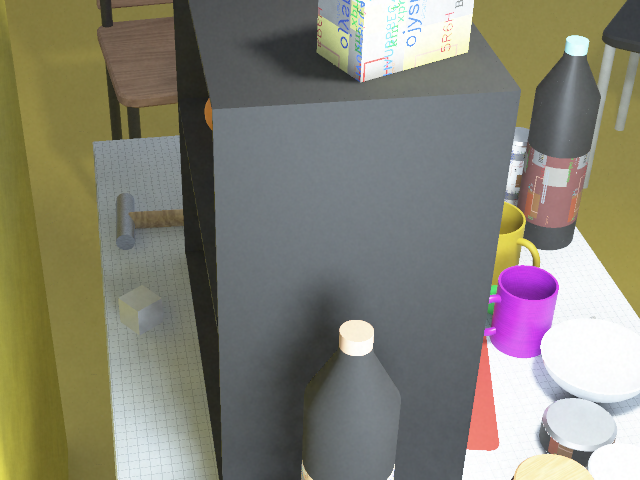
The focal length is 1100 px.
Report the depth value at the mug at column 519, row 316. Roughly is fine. 137 cm.
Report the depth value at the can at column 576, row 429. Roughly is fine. 125 cm.
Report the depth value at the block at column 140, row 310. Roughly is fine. 140 cm.
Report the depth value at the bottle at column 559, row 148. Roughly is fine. 150 cm.
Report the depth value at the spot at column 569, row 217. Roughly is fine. 158 cm.
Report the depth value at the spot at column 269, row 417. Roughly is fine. 111 cm.
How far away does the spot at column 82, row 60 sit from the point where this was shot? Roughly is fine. 362 cm.
